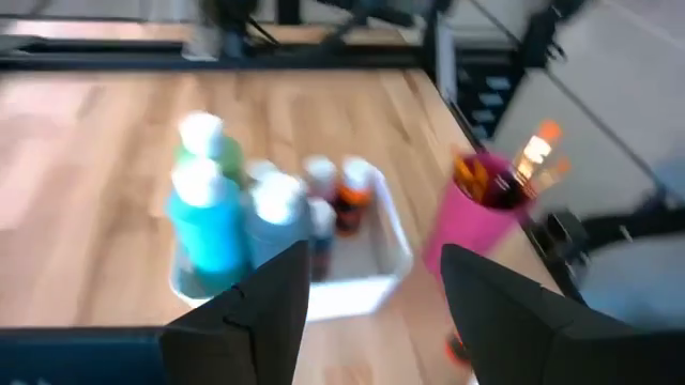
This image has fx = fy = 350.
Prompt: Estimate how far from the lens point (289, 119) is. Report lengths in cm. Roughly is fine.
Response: 54

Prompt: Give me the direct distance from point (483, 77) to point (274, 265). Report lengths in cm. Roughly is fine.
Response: 74

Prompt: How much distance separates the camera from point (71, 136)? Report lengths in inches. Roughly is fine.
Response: 18

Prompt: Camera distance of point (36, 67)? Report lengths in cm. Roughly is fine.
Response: 55

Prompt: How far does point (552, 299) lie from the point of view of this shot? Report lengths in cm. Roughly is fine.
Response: 7

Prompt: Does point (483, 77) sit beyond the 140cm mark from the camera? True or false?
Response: false

